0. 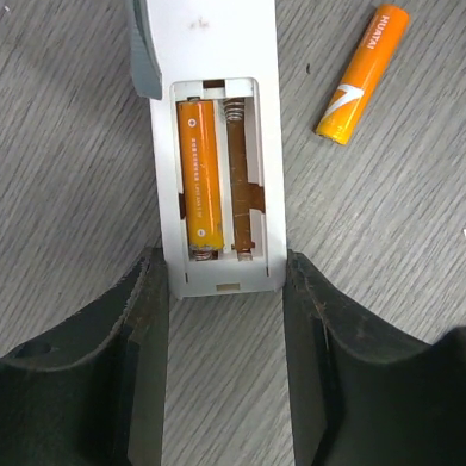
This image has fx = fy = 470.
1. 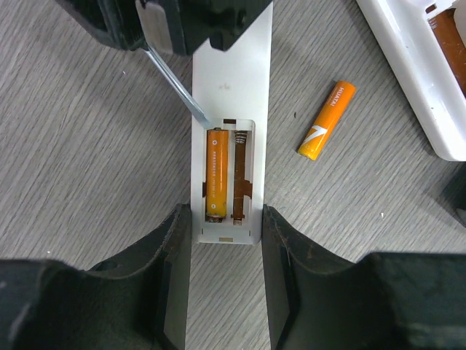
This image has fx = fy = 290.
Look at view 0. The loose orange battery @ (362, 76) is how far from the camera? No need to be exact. 5 in or so.
